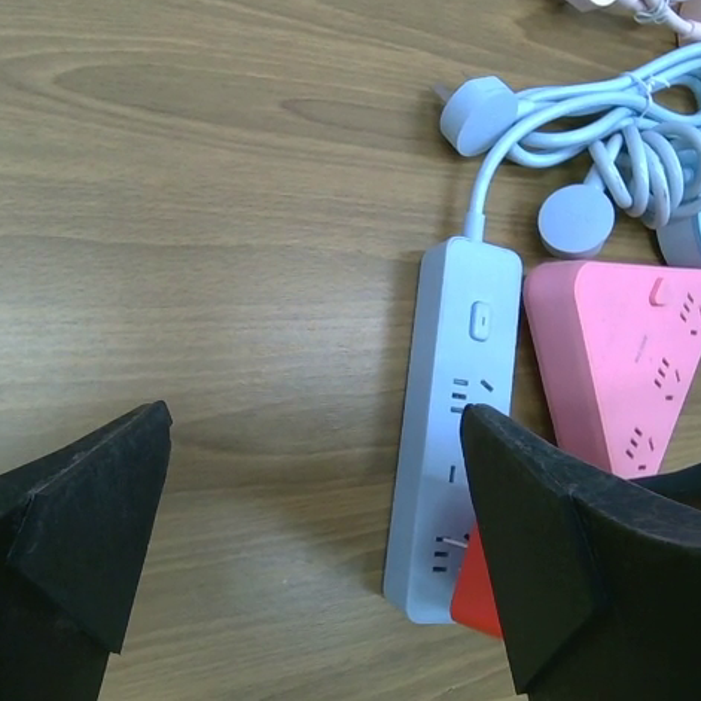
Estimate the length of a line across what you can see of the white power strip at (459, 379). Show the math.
Physical size ≈ 17.1 cm
Edge pixels: (431, 623), (476, 241)
Size in the image = √((476 - 431)² + (623 - 241)²) = 385 px
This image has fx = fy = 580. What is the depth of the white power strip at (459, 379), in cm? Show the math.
Depth = focal length × physical size / size in the image = 580 × 17.1 / 385 = 25.8 cm
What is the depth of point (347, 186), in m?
0.278
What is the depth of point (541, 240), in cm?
32.1
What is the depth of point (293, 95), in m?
0.271
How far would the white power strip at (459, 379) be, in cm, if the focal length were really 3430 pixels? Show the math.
Depth = focal length × physical size / size in the image = 3430 × 17.1 / 385 = 152.3 cm
